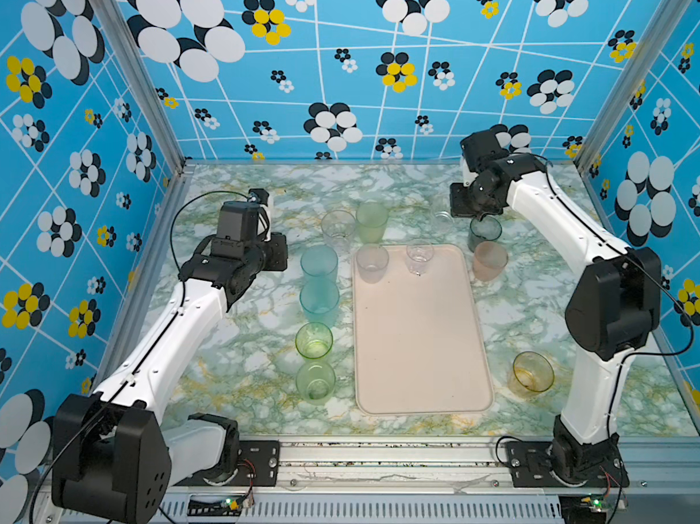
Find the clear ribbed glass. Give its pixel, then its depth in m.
(418, 253), 0.995 m
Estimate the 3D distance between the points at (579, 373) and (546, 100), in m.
0.744
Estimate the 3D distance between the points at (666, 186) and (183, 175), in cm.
122.9
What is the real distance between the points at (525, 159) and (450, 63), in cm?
45.7
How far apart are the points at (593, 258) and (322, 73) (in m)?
0.761
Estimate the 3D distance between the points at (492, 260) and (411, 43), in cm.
54.0
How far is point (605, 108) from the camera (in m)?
1.111
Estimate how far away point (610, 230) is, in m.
1.133
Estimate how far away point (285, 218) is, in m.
1.102
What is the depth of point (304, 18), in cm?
94.4
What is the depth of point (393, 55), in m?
1.019
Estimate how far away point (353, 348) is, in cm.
87.7
